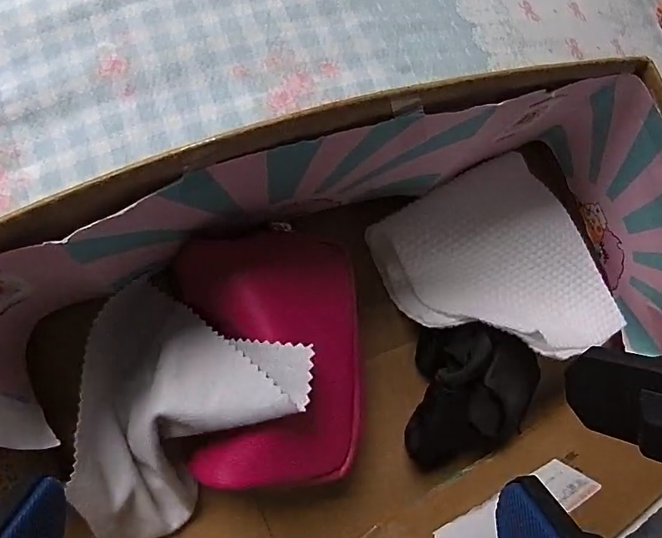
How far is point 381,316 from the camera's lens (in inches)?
9.31

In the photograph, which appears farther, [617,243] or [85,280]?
[617,243]

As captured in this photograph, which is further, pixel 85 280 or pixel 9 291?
pixel 85 280

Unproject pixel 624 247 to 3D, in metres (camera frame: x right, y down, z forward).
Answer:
(0.156, -0.015, 0.241)

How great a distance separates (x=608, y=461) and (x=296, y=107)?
0.22 metres

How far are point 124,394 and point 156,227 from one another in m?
0.07

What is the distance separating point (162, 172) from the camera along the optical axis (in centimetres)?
13.6

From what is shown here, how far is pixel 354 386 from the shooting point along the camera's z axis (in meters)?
0.19

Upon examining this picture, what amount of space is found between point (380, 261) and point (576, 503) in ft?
0.45

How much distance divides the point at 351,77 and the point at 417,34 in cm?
5.3

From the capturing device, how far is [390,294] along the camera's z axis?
237 mm

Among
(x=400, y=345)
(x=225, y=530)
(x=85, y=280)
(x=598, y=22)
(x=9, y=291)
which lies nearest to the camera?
(x=9, y=291)

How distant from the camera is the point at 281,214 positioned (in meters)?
0.21

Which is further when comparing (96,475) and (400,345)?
(400,345)

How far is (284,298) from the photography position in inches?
7.22

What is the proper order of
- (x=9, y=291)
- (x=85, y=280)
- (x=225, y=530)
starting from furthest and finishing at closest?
(x=225, y=530)
(x=85, y=280)
(x=9, y=291)

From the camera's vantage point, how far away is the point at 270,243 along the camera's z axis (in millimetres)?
195

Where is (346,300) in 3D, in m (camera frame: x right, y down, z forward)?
(0.006, 0.012, 0.197)

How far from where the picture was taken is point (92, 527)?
0.570 ft

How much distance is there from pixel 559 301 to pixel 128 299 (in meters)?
0.20

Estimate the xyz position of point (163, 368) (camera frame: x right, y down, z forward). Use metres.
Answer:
(-0.061, 0.035, 0.177)

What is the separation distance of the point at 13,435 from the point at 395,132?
0.561 feet

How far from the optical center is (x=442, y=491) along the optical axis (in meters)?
0.21
